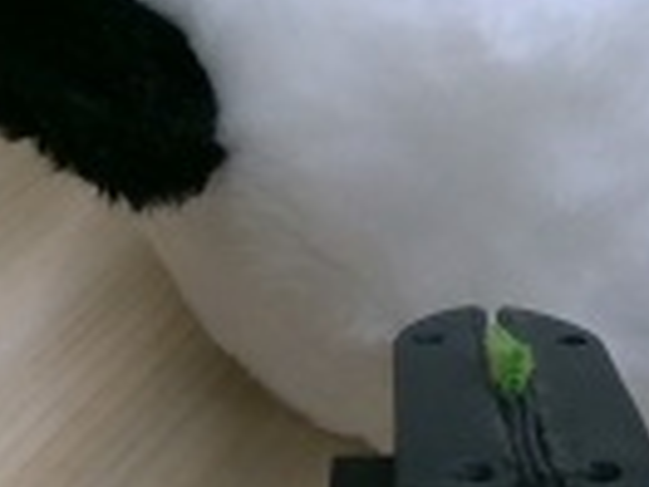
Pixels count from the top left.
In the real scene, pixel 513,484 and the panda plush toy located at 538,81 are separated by 0.048 meters, point to point.
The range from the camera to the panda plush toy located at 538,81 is 0.109 meters.
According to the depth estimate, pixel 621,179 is 0.113 meters from the camera.
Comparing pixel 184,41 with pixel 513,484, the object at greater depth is pixel 184,41.
